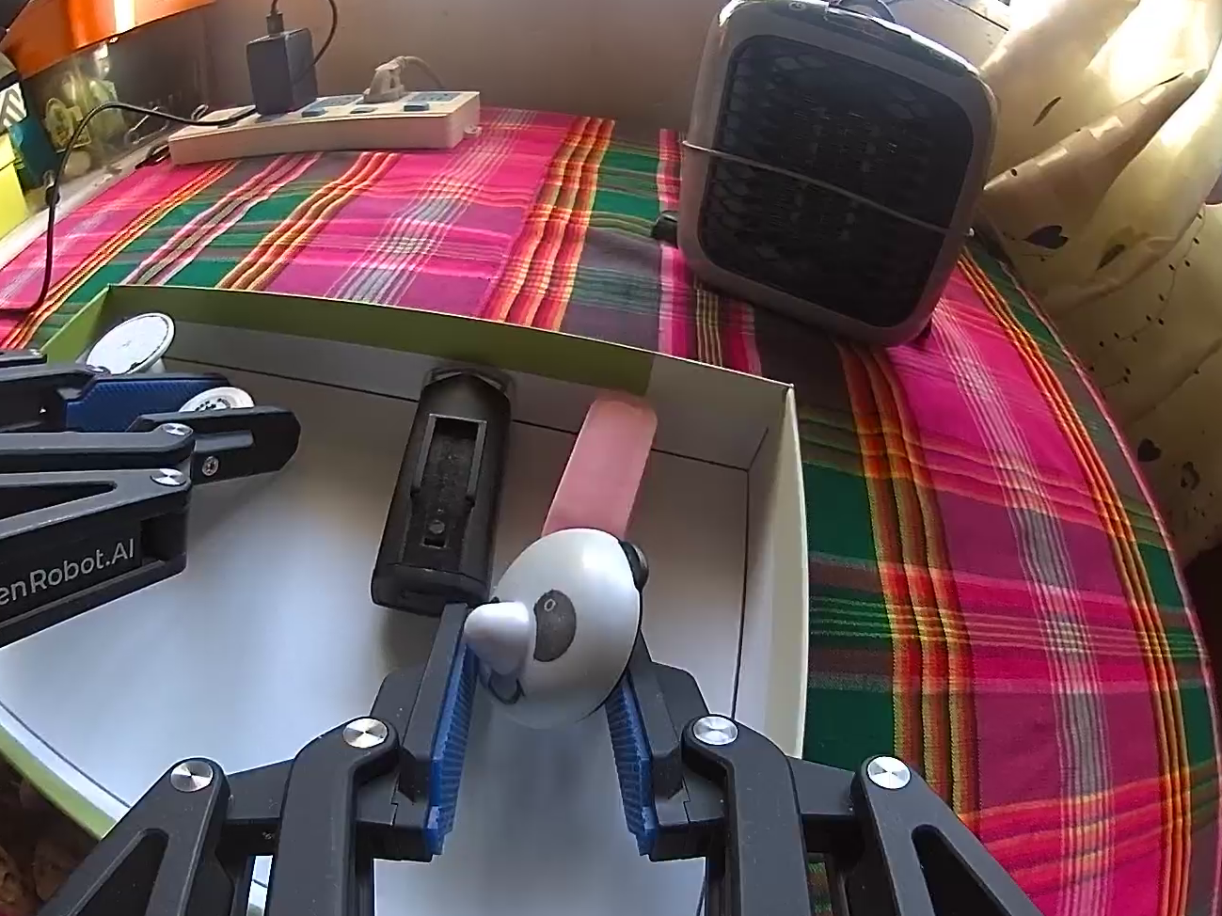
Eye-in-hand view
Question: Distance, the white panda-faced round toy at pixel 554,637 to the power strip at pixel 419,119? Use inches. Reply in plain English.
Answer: Estimated: 14.0 inches.

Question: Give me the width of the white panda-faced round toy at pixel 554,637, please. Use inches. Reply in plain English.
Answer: Around 1.4 inches across.

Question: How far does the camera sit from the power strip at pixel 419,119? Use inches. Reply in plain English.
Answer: Its depth is about 12.8 inches.

